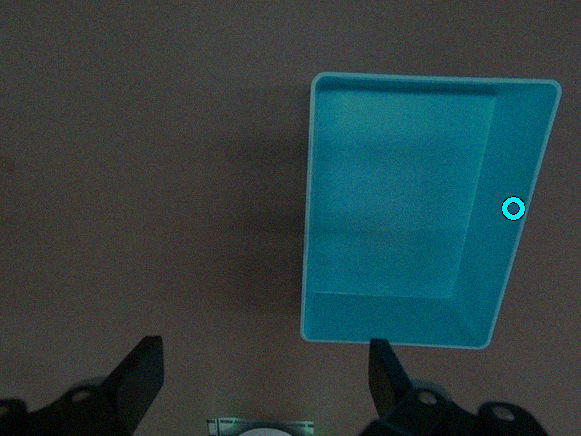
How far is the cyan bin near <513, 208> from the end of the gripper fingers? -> About 35.3 centimetres
